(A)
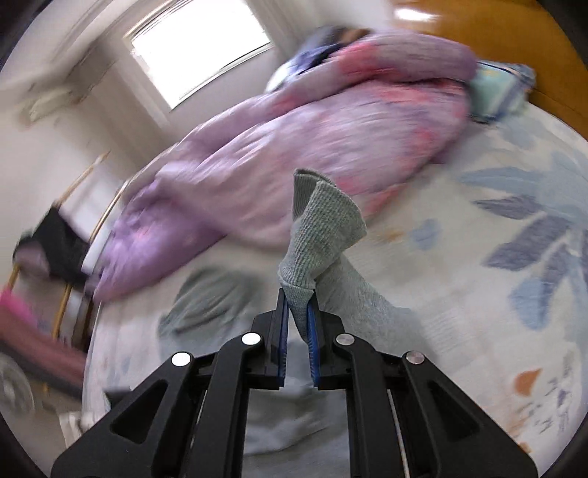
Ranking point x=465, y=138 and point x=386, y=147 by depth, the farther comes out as point x=465, y=138.
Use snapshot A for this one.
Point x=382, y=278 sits 0.31 m from the camera.
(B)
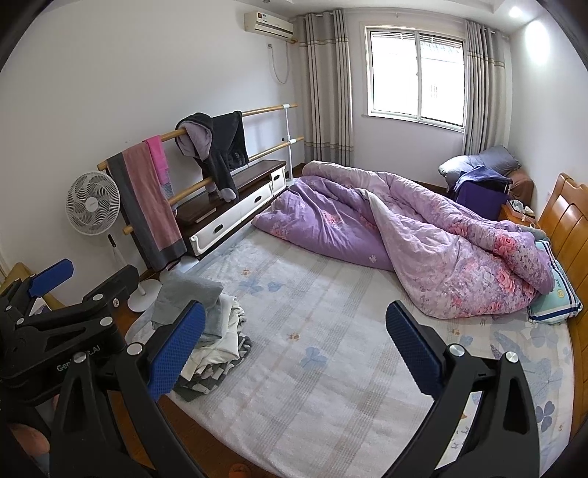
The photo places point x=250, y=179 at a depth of 2.03 m.
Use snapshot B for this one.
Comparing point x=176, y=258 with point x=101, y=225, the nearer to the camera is point x=101, y=225.
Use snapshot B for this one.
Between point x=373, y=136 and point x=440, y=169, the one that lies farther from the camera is point x=373, y=136.
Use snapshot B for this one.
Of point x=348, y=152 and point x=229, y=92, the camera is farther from point x=348, y=152.
